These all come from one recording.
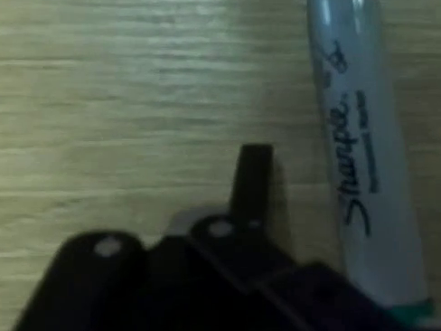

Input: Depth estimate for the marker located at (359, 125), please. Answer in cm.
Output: 15.5
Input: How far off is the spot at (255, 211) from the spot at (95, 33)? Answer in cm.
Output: 7.7
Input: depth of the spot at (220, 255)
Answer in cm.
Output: 11.2
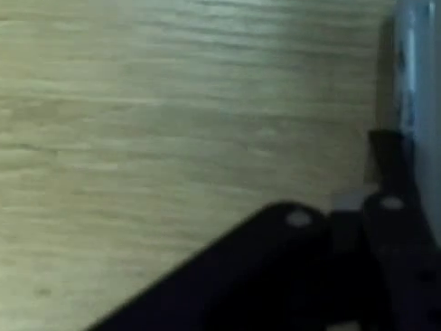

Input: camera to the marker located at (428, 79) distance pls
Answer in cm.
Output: 16.3
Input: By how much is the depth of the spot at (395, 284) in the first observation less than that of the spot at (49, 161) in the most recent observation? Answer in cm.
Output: 6.2
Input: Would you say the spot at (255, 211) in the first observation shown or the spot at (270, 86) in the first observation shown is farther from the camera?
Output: spot at (270, 86) in the first observation shown
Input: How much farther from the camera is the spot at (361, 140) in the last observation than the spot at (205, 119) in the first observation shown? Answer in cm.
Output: 2.7
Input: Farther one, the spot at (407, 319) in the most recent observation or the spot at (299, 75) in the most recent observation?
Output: spot at (299, 75) in the most recent observation
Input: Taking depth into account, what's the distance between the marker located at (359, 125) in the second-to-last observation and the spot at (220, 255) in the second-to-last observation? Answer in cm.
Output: 5.9
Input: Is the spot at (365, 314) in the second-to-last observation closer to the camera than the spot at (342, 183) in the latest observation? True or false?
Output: true
